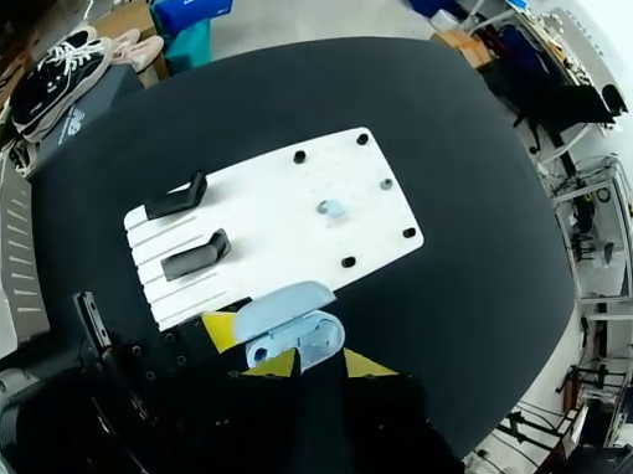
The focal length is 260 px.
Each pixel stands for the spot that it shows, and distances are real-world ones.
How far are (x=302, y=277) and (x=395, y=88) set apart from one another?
307 millimetres

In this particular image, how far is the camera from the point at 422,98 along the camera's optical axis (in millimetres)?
346

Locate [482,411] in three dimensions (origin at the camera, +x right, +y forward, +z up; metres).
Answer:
(0.255, 0.275, -0.264)

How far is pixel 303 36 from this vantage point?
1288 millimetres

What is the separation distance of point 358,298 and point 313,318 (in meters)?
0.16

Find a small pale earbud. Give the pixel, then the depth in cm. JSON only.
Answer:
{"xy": [329, 207], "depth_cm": 23.9}

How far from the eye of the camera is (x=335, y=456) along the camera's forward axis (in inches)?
8.88

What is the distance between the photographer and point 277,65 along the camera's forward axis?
30.4 cm

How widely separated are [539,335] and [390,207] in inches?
15.32

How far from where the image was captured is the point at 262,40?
121.7cm

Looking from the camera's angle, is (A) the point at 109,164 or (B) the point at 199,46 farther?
(B) the point at 199,46

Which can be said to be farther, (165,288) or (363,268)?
(363,268)

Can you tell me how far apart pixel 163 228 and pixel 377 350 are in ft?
0.85

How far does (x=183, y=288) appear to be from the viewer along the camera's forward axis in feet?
0.74

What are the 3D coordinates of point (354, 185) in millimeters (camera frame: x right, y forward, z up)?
(41, 280, 56)

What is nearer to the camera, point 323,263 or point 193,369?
point 193,369

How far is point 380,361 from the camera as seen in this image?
0.846 ft

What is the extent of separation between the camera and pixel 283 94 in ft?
0.97

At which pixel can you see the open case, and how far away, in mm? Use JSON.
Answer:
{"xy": [291, 325], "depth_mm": 116}
